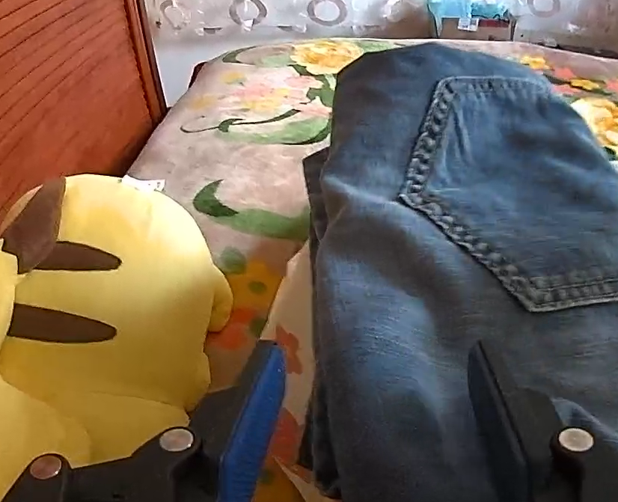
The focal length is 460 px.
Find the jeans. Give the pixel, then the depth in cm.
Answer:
(492, 261), 15.5 cm

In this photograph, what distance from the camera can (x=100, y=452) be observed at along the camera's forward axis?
10.86 inches

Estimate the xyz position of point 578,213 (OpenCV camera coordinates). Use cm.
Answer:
(11.1, -1.5, 16.8)

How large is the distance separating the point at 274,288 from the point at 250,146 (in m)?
0.311

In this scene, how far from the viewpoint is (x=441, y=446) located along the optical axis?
4.08 inches

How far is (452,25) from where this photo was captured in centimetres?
153.9

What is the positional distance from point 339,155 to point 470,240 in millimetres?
76

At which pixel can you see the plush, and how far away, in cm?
(81,307), 33.4 cm

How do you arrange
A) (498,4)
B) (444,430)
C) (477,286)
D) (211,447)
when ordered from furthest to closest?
(498,4) > (477,286) > (444,430) > (211,447)

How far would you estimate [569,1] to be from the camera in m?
1.555

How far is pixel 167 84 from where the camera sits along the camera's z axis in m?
1.976

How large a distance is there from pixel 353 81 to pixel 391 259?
120 millimetres

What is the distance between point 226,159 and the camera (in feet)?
2.324

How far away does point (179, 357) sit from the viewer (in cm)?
39.5

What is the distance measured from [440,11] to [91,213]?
5.536 feet

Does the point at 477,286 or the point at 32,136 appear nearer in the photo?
the point at 477,286

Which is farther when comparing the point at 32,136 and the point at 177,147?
the point at 177,147

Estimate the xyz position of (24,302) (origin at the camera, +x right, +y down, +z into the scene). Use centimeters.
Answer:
(-22.5, 4.1, 31.2)

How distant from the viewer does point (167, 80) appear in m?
1.967
